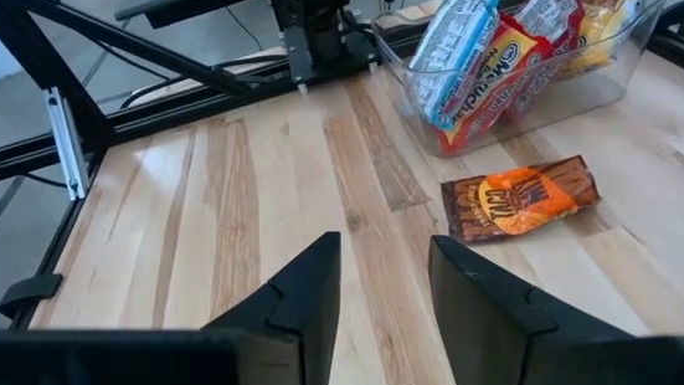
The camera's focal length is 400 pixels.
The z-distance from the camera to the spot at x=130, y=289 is 39.5 cm.
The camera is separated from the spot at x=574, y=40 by 37.2 cm.
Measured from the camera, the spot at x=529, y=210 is 33.5 cm away.
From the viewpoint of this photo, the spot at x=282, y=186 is 45.0 cm away.
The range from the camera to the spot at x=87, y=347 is 3.5 cm.
